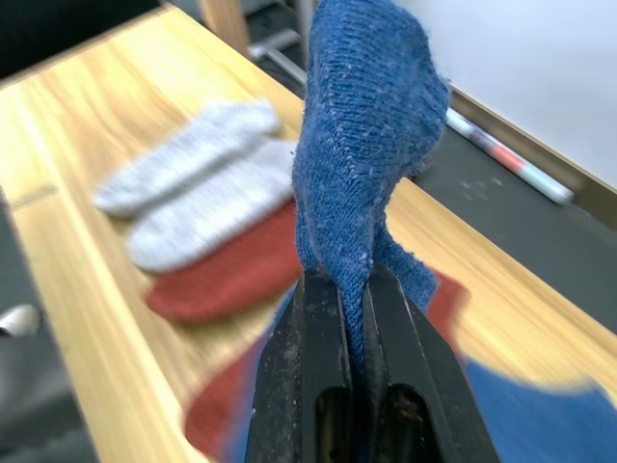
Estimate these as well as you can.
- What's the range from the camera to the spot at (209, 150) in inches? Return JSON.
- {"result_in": 13.8}
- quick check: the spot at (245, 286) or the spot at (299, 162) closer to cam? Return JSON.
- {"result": "spot at (299, 162)"}
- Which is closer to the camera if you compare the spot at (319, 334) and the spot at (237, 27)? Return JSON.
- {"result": "spot at (319, 334)"}
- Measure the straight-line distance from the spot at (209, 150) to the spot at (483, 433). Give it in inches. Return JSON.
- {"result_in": 13.2}
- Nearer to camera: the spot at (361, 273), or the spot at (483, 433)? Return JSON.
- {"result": "spot at (483, 433)"}
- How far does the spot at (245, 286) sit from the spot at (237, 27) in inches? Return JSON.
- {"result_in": 15.9}
